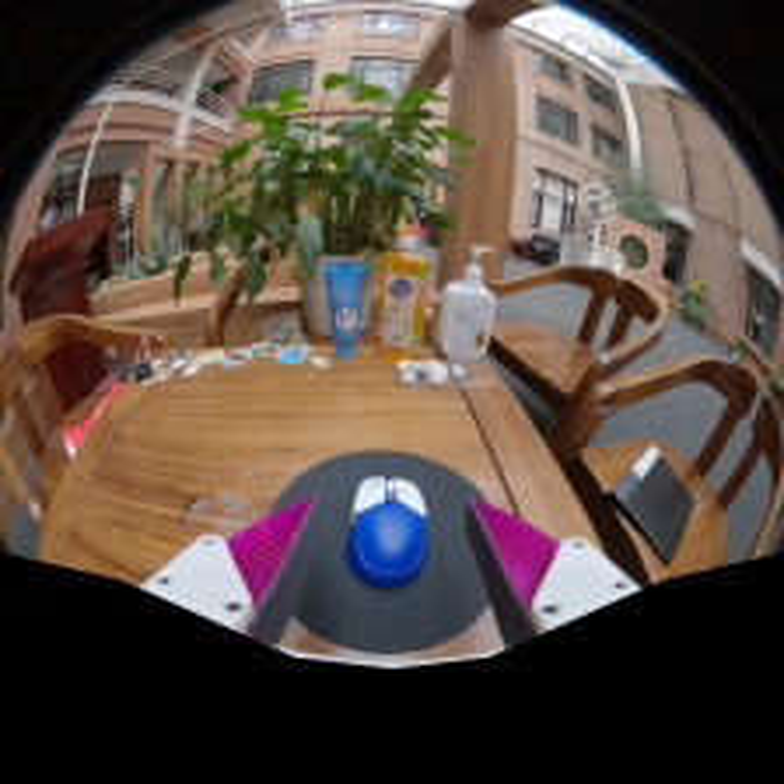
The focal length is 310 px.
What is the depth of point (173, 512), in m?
0.229
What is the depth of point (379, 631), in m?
0.172
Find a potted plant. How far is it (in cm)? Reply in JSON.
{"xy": [299, 201], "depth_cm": 69.5}
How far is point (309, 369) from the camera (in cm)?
47.7
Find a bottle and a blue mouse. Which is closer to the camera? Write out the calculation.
Bottle: pixel (404, 274), depth ≈ 43.6 cm
Blue mouse: pixel (386, 540), depth ≈ 20.5 cm
Depths: 20.5 < 43.6
Closer: blue mouse
